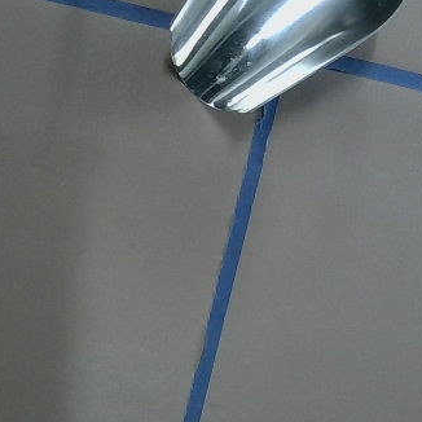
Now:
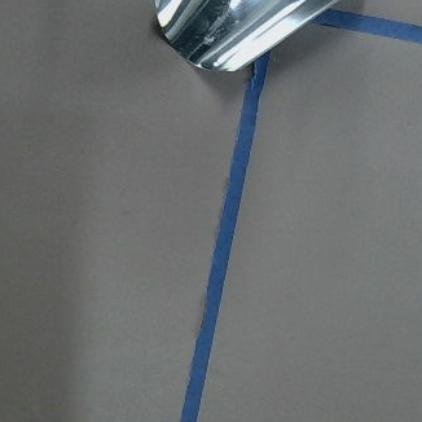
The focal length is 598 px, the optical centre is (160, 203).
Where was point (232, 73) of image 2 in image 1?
[243, 114]
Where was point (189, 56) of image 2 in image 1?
[202, 95]
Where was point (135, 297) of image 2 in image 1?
[136, 328]
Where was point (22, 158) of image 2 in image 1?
[32, 186]
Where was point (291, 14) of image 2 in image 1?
[305, 59]
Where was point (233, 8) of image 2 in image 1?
[248, 50]
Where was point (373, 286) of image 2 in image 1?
[371, 327]
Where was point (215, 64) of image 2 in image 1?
[228, 104]
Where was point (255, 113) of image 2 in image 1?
[263, 152]
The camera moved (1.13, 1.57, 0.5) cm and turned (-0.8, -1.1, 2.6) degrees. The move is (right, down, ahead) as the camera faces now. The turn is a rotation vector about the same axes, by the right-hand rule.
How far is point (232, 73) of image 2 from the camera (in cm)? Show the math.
Same point in image 1: (243, 114)
Lens distortion: small
Without the rotation = (243, 114) rotated by (0.8, 1.1, -2.6) degrees = (251, 101)
Disparity in y = 101 - 73 = 28 px
Pixels from centre = 101 - 203 = -102 px
Depth = (focal length * move down - pixels from centre * move ahead) / disparity = (598 * 1.57 - (-102) * 0.5) / 28 = (938.86 - (-51)) / 28 = 989.86 / 28 = 35.4 cm
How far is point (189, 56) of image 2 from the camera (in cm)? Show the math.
Same point in image 1: (202, 95)
Lens distortion: small
Without the rotation = (202, 95) rotated by (0.8, 1.1, -2.6) degrees = (209, 84)
Disparity in y = 84 - 56 = 28 px
Pixels from centre = 84 - 203 = -119 px
Depth = (focal length * move down - pixels from centre * move ahead) / disparity = (598 * 1.57 - (-119) * 0.5) / 28 = (938.86 - (-59.5)) / 28 = 998.36 / 28 = 35.7 cm
